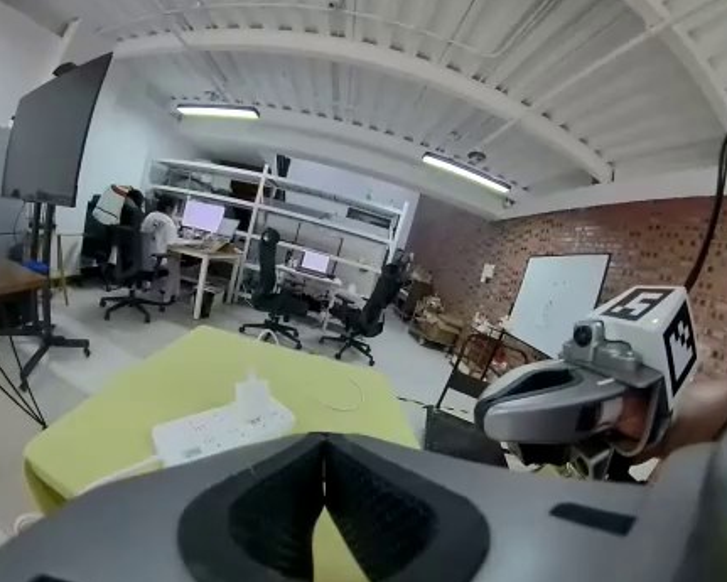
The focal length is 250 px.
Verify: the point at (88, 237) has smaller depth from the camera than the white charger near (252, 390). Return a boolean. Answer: false
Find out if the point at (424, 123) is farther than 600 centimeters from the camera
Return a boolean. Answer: false
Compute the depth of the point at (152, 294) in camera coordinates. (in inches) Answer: ~93.9 inches
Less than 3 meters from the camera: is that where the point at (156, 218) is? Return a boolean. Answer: true
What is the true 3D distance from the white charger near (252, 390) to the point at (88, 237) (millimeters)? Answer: ~3379 millimeters
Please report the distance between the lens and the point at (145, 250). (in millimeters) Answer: ~1731 millimeters
